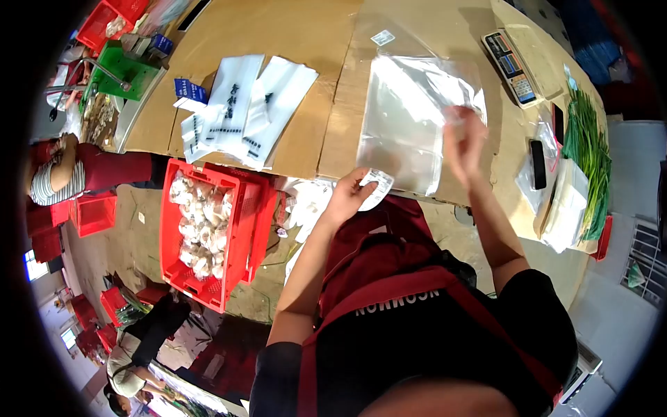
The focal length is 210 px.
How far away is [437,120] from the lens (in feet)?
1.52

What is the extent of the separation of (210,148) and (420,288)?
57.0cm

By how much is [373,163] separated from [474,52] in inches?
20.16

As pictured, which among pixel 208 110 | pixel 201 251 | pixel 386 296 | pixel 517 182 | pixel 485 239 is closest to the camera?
pixel 386 296

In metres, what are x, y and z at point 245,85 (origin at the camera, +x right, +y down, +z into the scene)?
(-0.272, -0.319, 0.434)

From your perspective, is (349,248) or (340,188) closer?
(340,188)

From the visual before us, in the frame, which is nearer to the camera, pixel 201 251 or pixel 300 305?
pixel 300 305

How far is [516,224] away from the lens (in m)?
0.55

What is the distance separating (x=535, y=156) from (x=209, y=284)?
4.920 ft

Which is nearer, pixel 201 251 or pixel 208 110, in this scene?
pixel 208 110

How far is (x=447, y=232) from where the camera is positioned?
1.50 meters

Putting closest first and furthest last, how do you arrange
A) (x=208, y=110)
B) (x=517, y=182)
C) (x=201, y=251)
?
(x=208, y=110), (x=517, y=182), (x=201, y=251)

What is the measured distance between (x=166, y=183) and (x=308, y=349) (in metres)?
0.95

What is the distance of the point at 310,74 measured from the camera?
44.7 cm

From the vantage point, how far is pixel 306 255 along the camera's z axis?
37.4 centimetres

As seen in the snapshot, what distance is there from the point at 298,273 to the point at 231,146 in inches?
14.01

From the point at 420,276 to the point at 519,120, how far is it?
25.44 inches

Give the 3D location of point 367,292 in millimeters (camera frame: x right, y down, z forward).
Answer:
(21, 108, 260)

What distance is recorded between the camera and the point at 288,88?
0.45 m

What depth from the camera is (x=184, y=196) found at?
70.9 cm

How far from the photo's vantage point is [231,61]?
0.43 meters

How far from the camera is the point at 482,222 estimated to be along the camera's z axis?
13.18 inches

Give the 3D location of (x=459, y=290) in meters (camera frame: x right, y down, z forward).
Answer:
(0.128, 0.096, 0.216)
